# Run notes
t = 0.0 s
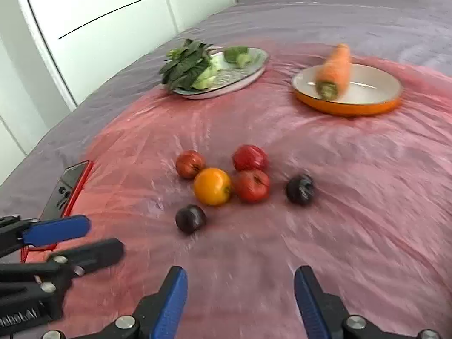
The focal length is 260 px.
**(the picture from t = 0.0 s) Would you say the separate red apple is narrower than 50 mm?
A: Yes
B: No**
A

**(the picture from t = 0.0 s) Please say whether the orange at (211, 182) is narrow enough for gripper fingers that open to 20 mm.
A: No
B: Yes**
A

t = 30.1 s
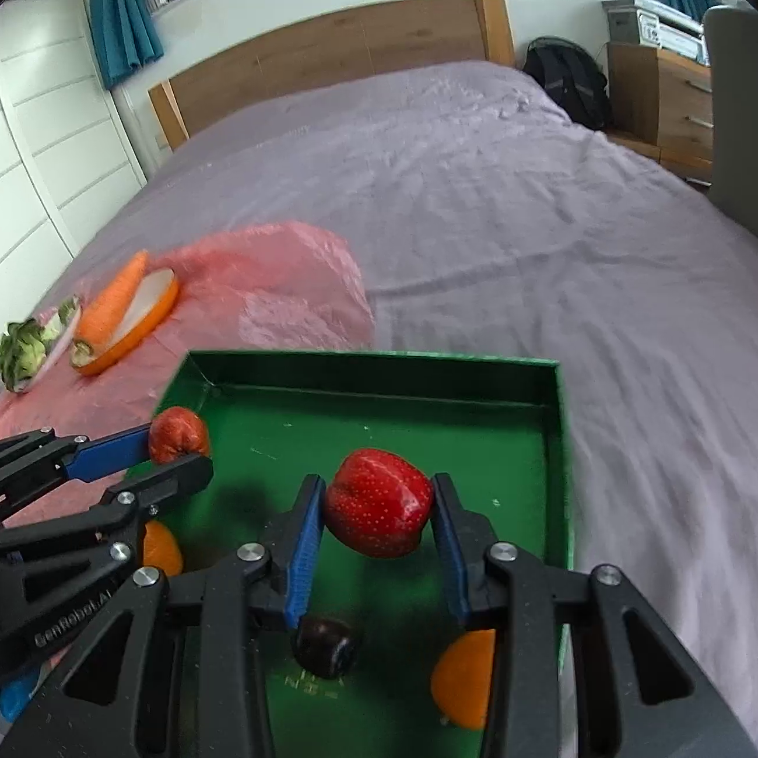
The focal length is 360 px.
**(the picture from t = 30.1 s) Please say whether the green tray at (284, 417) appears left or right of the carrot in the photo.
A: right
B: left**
A

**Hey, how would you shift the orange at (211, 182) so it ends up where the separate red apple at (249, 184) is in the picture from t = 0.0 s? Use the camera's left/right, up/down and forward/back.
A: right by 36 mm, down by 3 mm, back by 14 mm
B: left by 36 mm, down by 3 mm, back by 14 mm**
A

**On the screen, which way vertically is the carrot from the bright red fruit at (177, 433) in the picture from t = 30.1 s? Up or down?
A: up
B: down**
A

